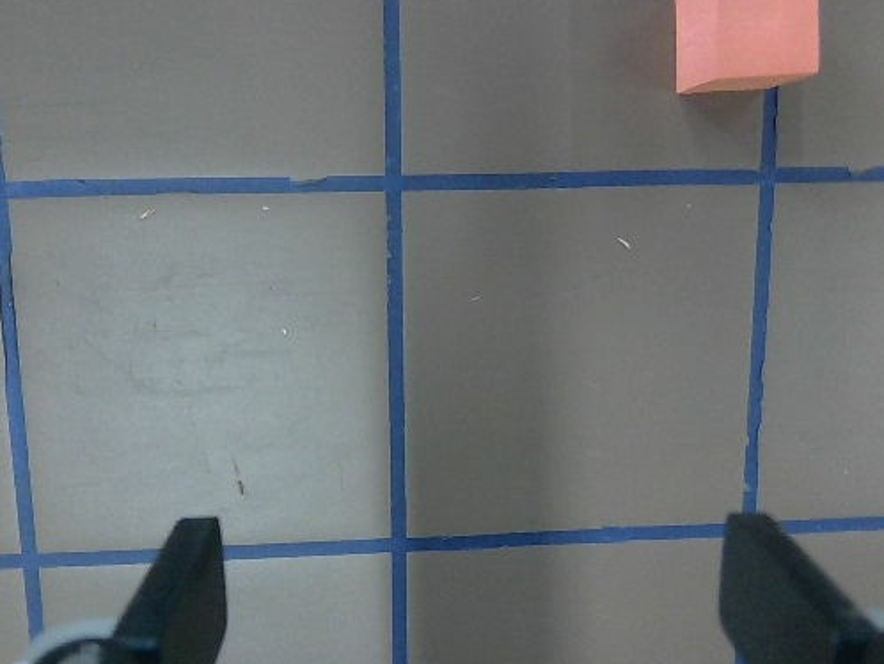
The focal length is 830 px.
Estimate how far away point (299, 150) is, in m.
0.51
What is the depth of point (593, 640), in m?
0.57
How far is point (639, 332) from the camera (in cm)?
54.0
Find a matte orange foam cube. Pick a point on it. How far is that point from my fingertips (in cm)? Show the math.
Where the fingertips would meet: pixel (471, 531), depth ~ 15.9 cm
Matte orange foam cube: pixel (746, 13), depth ~ 45.3 cm
Forward = object depth - fingertip depth = 45.3 - 15.9 = 29.4 cm
Right of the fingertips ~ 17.1 cm
Down from the fingertips ~ -21.2 cm
Distance = sqrt(forward**2 + right**2 + down**2) = sqrt(29.4**2 + 17.1**2 + (-21.2)**2) = 40.1 cm
